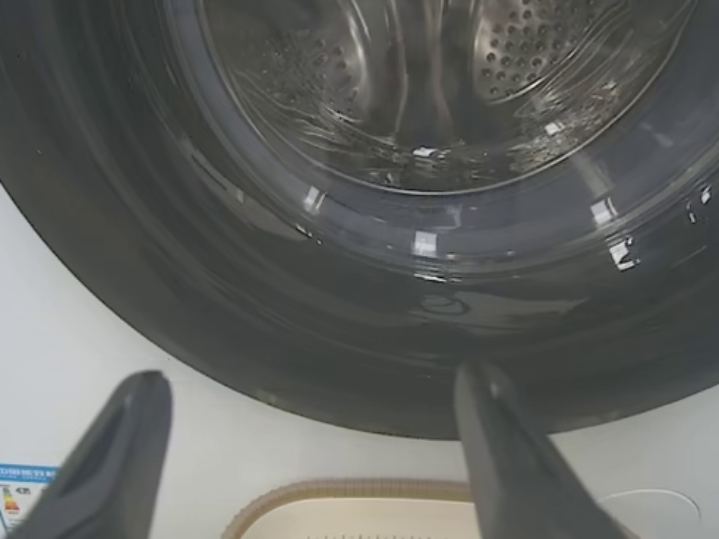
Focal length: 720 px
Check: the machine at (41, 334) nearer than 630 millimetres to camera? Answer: Yes.
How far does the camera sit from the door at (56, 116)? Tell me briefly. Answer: Somewhere near 320 millimetres.
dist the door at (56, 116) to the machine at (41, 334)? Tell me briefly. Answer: roughly 152 millimetres
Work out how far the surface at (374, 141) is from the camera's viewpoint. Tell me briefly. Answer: The depth is 398 millimetres.
